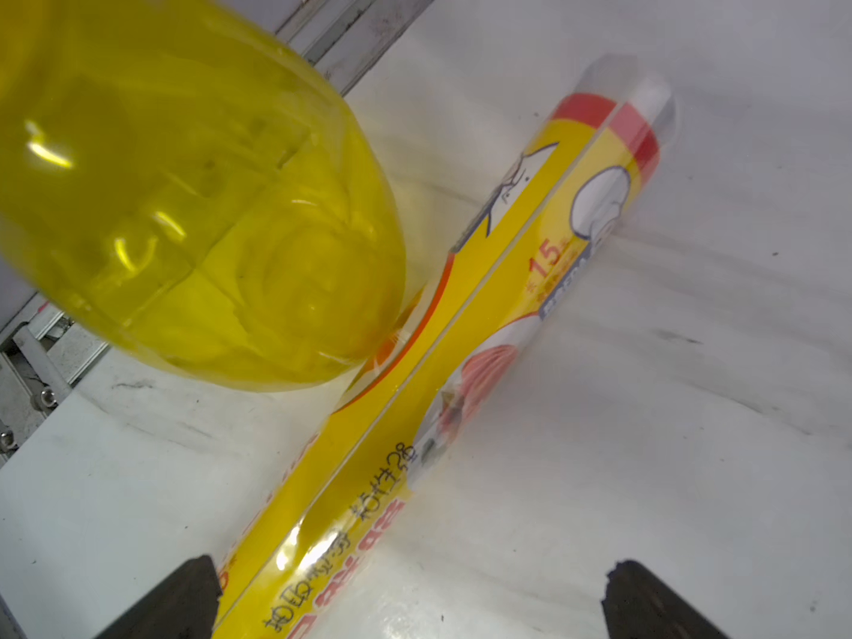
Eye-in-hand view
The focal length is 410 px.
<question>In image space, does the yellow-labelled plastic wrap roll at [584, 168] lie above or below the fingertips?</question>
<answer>above</answer>
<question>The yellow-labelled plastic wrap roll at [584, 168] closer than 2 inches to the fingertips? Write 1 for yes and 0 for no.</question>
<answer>0</answer>
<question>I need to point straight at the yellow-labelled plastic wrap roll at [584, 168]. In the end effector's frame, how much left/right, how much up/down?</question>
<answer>2.1 inches to the right, 3.1 inches up</answer>
